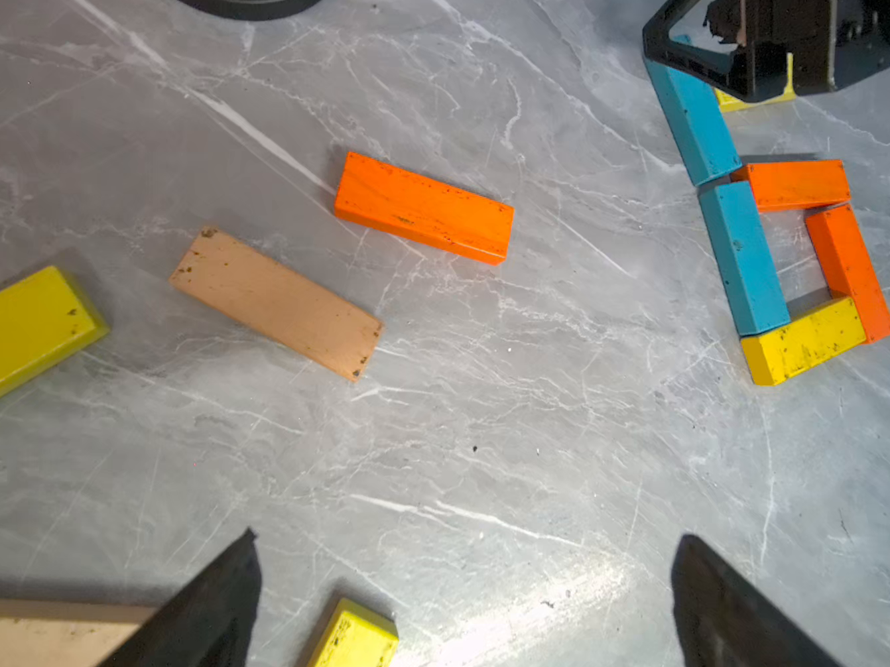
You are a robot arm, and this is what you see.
The lateral and vertical move bringing the gripper in line with the orange block near 388,198 is 4 cm left and 3 cm up.
In the end effector's own frame, reaching the small blue-painted wooden block near 733,223 takes a move of 17 cm right, 1 cm up and 21 cm forward.
Looking down the gripper's axis, the fingertips are behind the orange block near 388,198 by 16 cm.
Measured from the fingertips, the yellow wooden block near 826,331 is 31 cm away.
